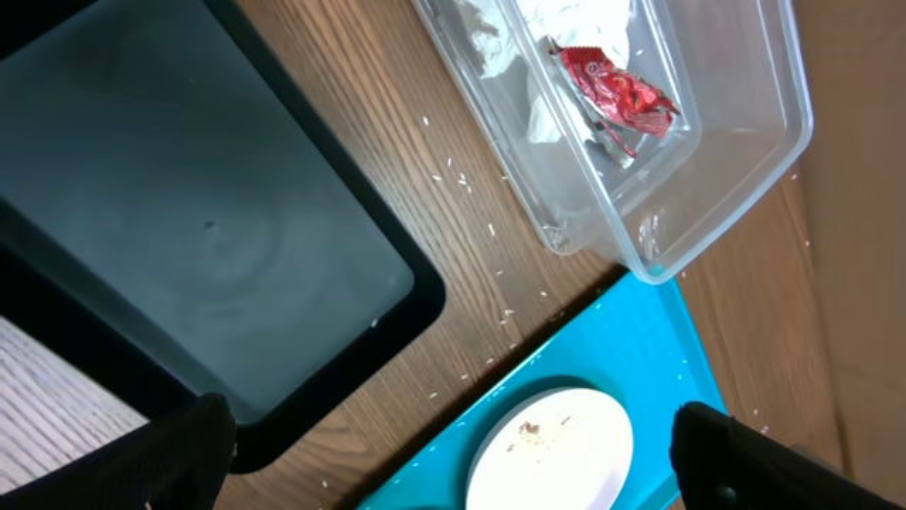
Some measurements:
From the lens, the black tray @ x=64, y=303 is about 10.3 inches away.
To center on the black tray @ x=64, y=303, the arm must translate left.
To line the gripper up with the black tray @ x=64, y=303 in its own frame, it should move 8.8 inches left and 2.7 inches down.
